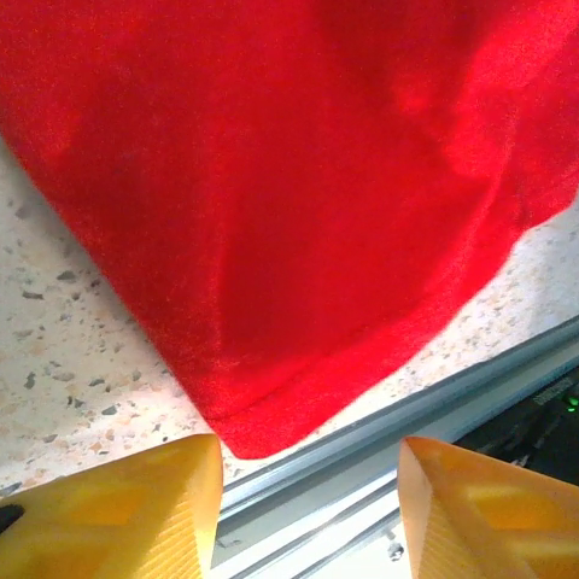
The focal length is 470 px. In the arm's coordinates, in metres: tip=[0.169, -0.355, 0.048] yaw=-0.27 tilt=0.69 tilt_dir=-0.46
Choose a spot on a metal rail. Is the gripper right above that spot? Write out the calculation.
Metal rail: at (458, 387)
Where the gripper would land: (238, 385)
Error right in the picture ≈ 0.141 m
Error up in the picture ≈ -0.108 m
Picture right, in the arm's axes = (cos(yaw), sin(yaw)) = (cos(-0.27), sin(-0.27)) = (0.964, -0.267)
Picture up, in the arm's axes = (-sin(yaw), cos(yaw)) = (0.267, 0.964)
Move = error right * picture right + error up * picture up = 0.141 * (0.964, -0.267) + (-0.108) * (0.267, 0.964) = (0.107, -0.142) m
New position = tip + move = (0.169, -0.355) + (0.107, -0.142) = (0.276, -0.497) m
Distance to move = sqrt(0.107^2 + (-0.142)^2) = 0.178 m
Lined up (within 0.02 m)? 0.178 >= 0.02, so no
